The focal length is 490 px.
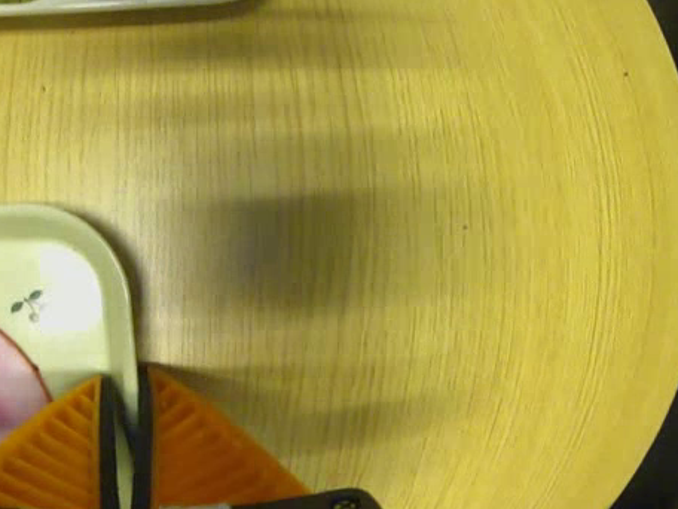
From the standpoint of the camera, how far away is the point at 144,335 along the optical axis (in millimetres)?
138

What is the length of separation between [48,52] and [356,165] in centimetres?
11.5

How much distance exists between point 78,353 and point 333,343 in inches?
3.21

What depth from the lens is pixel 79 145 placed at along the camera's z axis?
0.427ft

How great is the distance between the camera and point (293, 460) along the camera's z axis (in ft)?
0.51

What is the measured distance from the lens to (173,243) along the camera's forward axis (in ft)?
0.46

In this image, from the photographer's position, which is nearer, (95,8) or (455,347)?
(95,8)

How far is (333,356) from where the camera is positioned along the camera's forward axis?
15.7cm

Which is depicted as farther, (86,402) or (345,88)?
(345,88)

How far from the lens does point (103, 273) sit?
0.410 feet

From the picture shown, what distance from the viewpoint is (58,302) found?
12.6 centimetres

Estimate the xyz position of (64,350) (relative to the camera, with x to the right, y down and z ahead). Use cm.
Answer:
(-8.0, 3.6, 12.7)

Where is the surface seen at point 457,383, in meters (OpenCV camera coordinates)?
(0.049, 0.053, 0.172)

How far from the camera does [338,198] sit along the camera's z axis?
6.13 inches

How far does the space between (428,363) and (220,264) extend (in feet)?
0.28

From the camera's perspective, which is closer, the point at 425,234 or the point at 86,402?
the point at 86,402

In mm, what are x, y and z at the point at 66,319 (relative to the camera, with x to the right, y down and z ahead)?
(-80, 25, 126)

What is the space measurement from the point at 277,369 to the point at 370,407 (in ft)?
0.13

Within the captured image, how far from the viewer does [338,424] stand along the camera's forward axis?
6.25 inches

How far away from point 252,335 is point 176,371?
2.7 cm

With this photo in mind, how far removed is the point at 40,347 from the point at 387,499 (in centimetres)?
14.5
